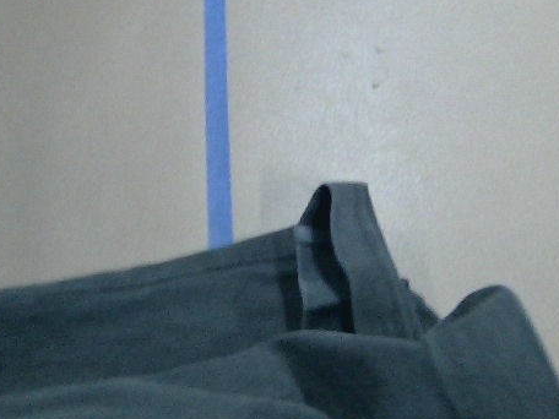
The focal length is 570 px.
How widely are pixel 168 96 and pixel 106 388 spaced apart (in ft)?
0.42

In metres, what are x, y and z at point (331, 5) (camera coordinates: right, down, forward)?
(0.026, -0.101, 0.285)

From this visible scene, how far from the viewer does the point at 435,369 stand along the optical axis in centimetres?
17.7

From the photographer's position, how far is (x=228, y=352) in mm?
201

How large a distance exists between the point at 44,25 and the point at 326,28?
0.13m

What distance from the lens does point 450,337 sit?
0.18 m

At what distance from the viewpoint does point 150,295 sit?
0.677ft

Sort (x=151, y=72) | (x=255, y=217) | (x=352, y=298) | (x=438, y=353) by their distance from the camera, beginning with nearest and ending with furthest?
(x=438, y=353)
(x=352, y=298)
(x=255, y=217)
(x=151, y=72)

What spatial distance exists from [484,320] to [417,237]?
0.183 feet

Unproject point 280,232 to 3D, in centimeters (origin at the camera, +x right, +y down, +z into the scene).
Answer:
(0.0, 0.9, 22.5)

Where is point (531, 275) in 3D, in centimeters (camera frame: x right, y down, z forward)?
(10.6, 2.8, 23.8)

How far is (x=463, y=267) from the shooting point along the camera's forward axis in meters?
0.23

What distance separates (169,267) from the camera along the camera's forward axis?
21.3 centimetres

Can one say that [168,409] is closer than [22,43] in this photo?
Yes

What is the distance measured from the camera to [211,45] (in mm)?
264

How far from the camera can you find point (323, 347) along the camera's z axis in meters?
0.20

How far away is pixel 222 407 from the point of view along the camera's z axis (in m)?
0.18

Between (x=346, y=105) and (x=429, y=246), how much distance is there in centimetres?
7.5

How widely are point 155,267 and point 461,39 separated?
191mm

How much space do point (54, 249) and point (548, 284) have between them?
20.0cm

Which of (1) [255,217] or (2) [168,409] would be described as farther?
(1) [255,217]

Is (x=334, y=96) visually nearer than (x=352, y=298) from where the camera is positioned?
No

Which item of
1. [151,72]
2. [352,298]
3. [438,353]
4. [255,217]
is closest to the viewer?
[438,353]
